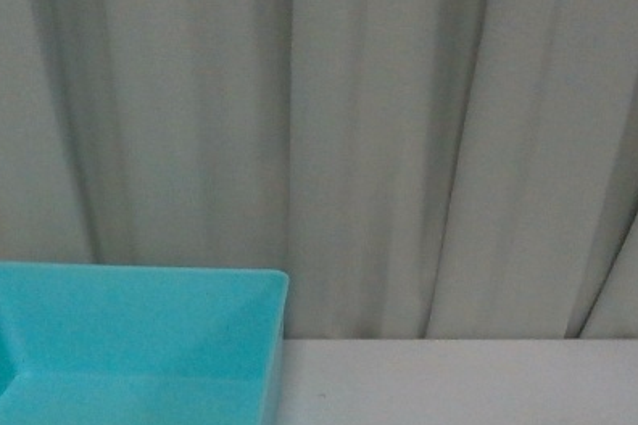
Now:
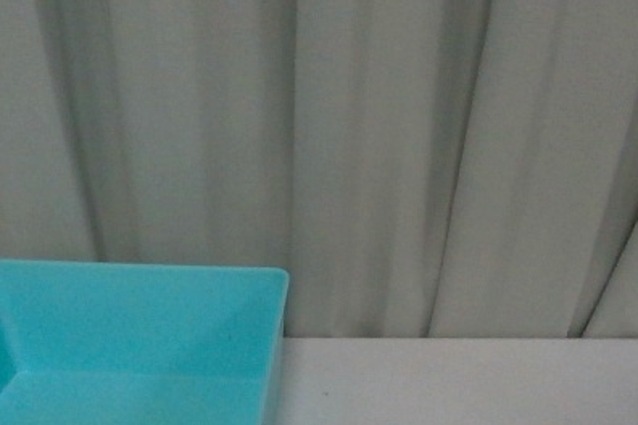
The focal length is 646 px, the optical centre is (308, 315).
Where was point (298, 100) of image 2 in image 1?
[295, 102]
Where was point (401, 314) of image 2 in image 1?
[399, 315]
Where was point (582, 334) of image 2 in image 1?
[579, 334]
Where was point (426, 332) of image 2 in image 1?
[423, 333]
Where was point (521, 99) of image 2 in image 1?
[517, 100]
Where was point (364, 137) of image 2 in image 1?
[361, 139]
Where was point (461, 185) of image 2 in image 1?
[458, 187]
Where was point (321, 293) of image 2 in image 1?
[319, 295]
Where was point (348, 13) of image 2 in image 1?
[345, 16]
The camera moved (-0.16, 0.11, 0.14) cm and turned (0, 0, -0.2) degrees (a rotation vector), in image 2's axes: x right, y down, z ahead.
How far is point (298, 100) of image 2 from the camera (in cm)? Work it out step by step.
Same point in image 1: (295, 102)
Lens distortion: small
Corrected for the turn = (295, 102) rotated by (0, 0, 0.2) degrees = (296, 102)
Shift in x = 296 - 298 = -2 px, too small to triangulate
Depth ≈ 46.4 cm
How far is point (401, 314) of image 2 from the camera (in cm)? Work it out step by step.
Same point in image 1: (399, 315)
Lens distortion: small
Corrected for the turn = (399, 315) rotated by (0, 0, 0.2) degrees = (399, 315)
Shift in x = 399 - 401 = -2 px, too small to triangulate
Depth ≈ 58.2 cm
